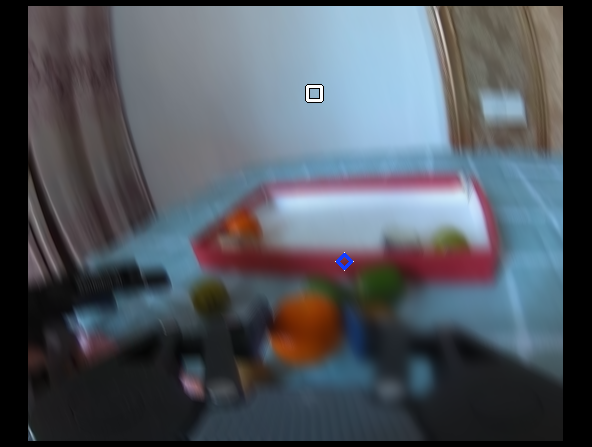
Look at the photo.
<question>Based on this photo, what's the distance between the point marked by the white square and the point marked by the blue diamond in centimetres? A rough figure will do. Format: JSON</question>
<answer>{"estimate_cm": 81}</answer>
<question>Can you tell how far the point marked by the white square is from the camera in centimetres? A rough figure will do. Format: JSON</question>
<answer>{"estimate_cm": 89}</answer>
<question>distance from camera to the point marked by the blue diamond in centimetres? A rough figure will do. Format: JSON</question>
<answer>{"estimate_cm": 23}</answer>
